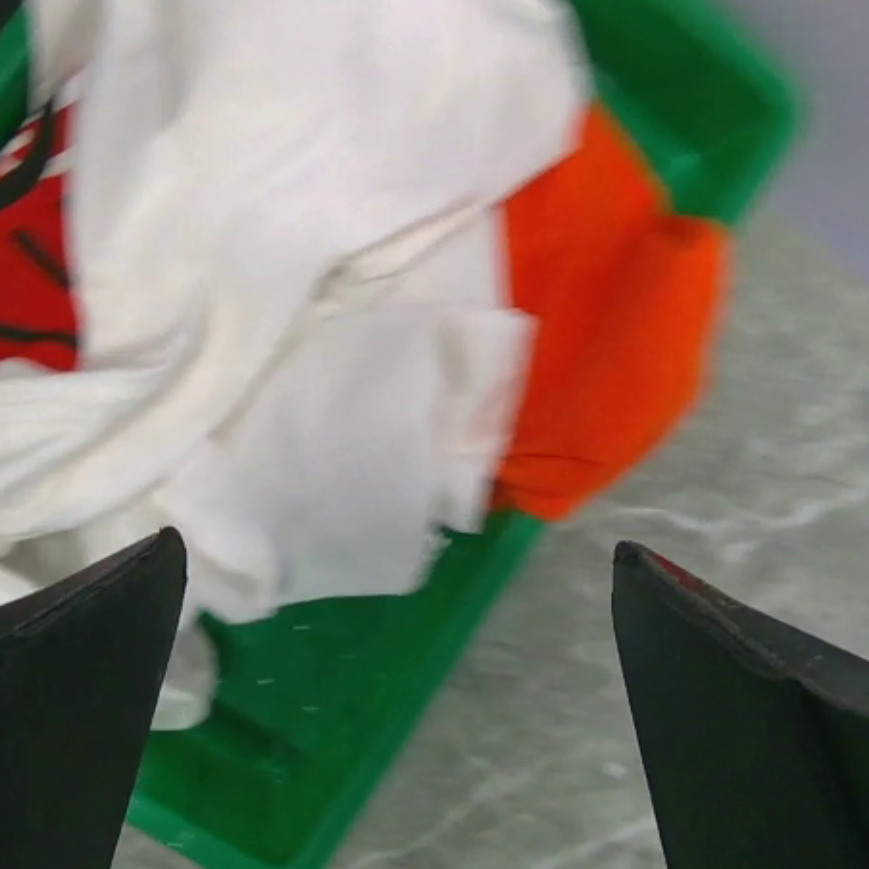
Operator: Sideways, where's the green tray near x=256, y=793 compared to the fingertips? Round it.
Robot: Maybe 6 centimeters to the left.
Operator: Tell me how far into the scene the green tray sits, measured from the camera. Round it.
Robot: Roughly 30 centimeters from the viewpoint.
